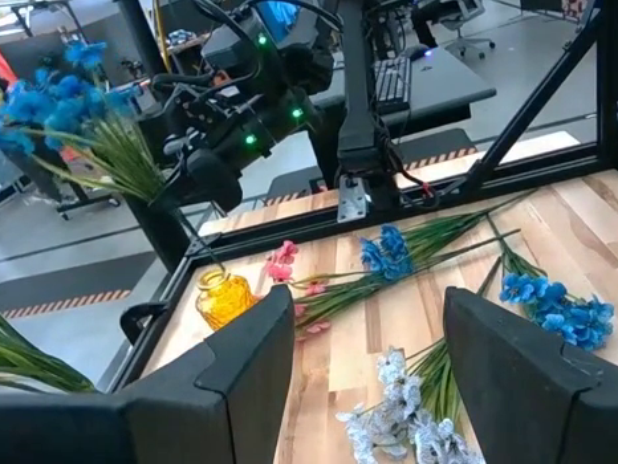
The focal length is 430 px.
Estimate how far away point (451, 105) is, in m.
0.974
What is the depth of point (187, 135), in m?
0.441
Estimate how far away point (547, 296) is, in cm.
43.1
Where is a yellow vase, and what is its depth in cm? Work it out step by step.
Pixel: (226, 298)
Endpoints: (198, 311), (243, 278)
Size in pixels = √((243 - 198)² + (311 - 278)²) = 56 px
Real size ≈ 6.9 cm
Depth = focal length × real size / size in pixels = 430 × 6.9 / 56 = 53.0 cm
